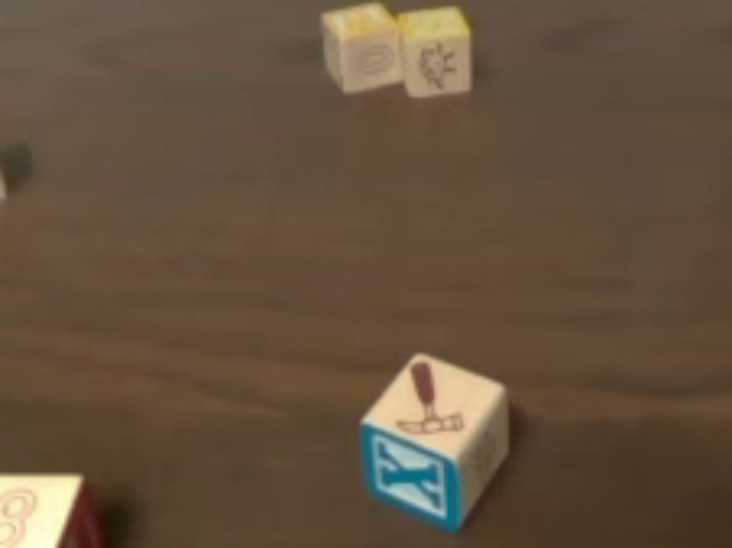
Query: will need to grip the block at (435, 426), how wide is it
I need it in m.
Result: 0.038 m
